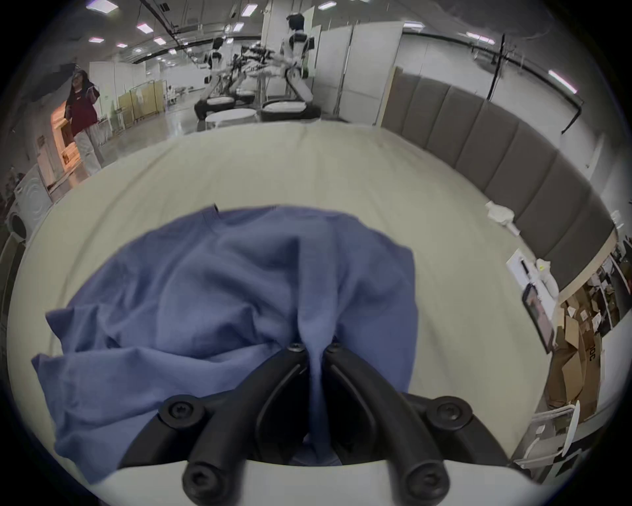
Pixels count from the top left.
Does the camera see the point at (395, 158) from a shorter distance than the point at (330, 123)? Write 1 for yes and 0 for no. 1
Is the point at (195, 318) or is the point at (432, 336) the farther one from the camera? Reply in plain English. Checking the point at (195, 318) against the point at (432, 336), the farther from the camera turns out to be the point at (432, 336).
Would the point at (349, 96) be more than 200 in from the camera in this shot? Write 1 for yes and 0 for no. 0
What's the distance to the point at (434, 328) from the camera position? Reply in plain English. The point at (434, 328) has a depth from the camera of 6.8 in.
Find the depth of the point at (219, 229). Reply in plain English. The point at (219, 229) lies at roughly 7.4 in from the camera.
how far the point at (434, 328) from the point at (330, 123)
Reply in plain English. The segment joining the point at (434, 328) and the point at (330, 123) has a length of 32.5 in.
